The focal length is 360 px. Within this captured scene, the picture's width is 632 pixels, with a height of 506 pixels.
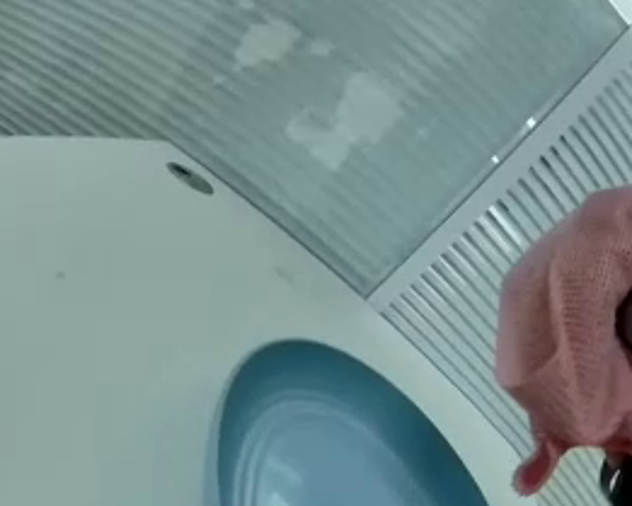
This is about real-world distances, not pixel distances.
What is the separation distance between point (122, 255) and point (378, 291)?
427 mm

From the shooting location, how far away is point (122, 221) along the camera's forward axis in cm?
26.2

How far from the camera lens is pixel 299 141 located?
56.2 centimetres

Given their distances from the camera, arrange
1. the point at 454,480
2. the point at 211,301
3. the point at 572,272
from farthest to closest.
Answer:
the point at 211,301 > the point at 454,480 > the point at 572,272

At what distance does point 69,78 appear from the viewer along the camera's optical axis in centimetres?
55.7

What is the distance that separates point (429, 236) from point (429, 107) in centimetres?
18.3

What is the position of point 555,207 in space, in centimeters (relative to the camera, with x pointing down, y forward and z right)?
(-8.8, 55.0, 36.4)

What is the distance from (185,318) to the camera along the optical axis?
21.8 centimetres

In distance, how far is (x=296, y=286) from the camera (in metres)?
0.40

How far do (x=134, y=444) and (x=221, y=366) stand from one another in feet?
0.28

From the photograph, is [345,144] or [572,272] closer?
[572,272]

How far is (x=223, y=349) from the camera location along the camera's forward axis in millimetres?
218

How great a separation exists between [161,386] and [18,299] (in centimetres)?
8.2

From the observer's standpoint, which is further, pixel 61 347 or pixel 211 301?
pixel 211 301

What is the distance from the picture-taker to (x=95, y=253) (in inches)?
8.21

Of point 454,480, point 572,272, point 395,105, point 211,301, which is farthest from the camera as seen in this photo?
point 395,105

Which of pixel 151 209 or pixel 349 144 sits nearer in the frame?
pixel 151 209

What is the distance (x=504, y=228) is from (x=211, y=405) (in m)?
0.53

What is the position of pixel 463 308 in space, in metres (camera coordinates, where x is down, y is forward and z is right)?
(0.079, 0.580, 0.237)

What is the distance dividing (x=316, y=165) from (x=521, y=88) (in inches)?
12.58

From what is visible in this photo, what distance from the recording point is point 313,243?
1.914ft

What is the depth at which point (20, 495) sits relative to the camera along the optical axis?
0.07 m

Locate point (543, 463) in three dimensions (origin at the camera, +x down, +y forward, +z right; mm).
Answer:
(72, 115, 90)
